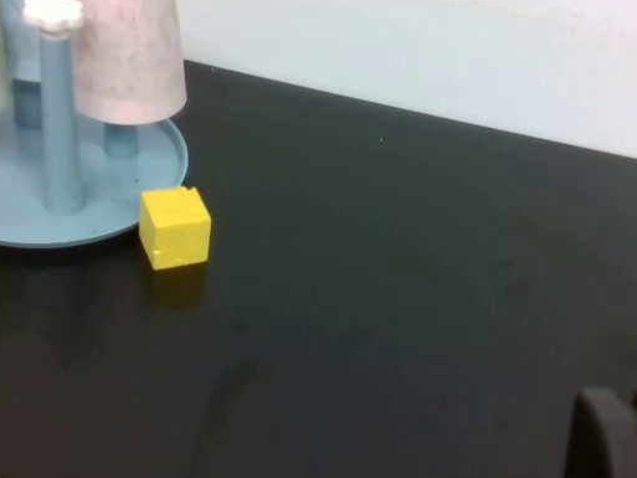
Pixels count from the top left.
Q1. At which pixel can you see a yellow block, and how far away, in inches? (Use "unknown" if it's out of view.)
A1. (175, 226), 16.5 in

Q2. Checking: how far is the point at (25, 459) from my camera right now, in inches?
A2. 12.9 in

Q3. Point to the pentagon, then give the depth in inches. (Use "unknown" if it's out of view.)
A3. unknown

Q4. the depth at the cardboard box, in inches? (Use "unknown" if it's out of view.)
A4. unknown

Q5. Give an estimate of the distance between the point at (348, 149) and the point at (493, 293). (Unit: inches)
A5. 6.3 in

